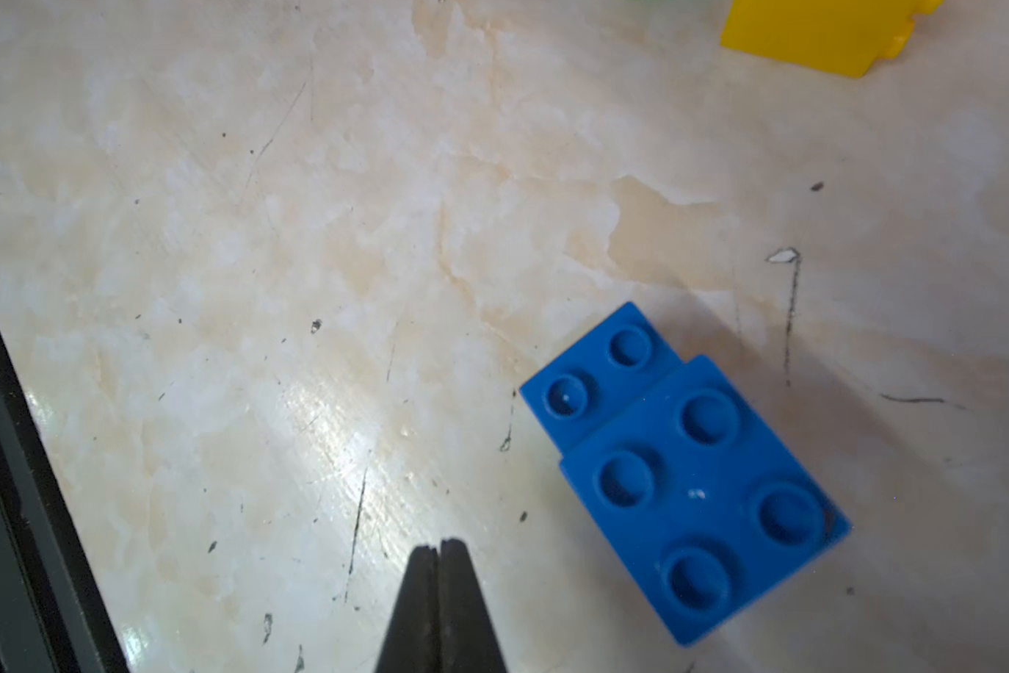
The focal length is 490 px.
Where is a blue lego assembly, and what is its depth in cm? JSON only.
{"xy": [705, 502], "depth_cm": 7.9}
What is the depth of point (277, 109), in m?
0.202
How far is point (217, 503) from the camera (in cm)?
17.1
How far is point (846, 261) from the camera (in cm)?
13.2
